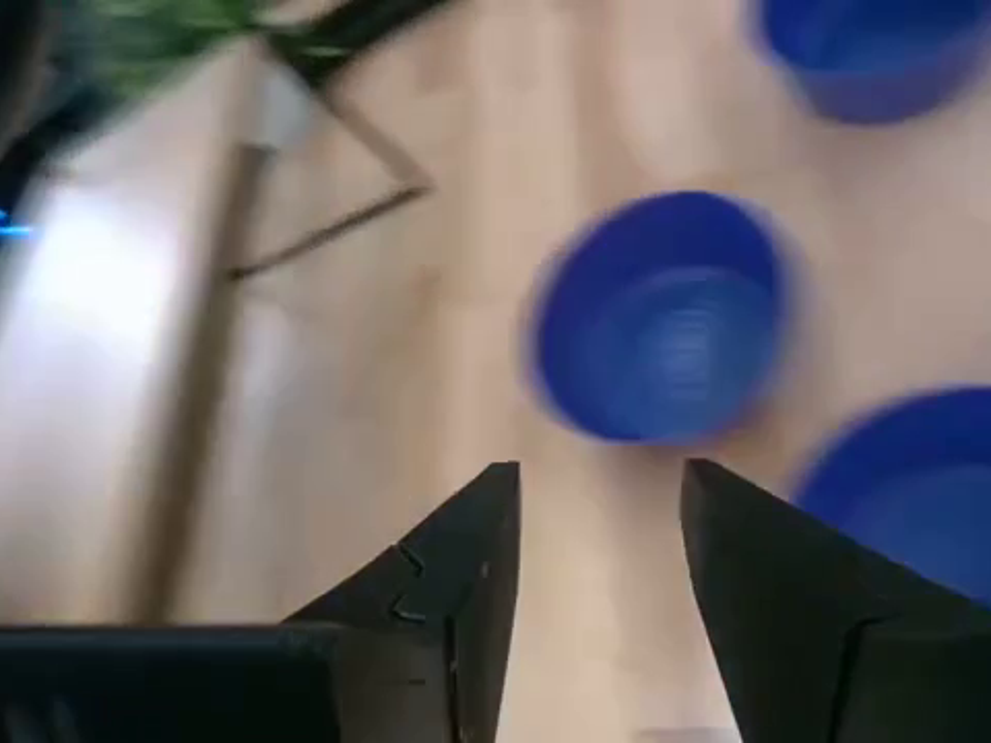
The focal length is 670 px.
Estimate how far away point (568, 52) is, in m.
0.47
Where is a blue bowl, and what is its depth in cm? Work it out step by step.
Pixel: (657, 337)
Edges: (537, 317), (783, 317)
Span in pixels = 783 - 537 = 246 px
Actual span ≈ 11.2 cm
Depth = focal length · actual span / span in pixels = 670 · 11.2 / 246 = 30.5 cm
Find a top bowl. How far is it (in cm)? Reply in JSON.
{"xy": [859, 79], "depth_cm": 27.8}
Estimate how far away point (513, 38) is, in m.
0.51
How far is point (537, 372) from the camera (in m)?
0.31
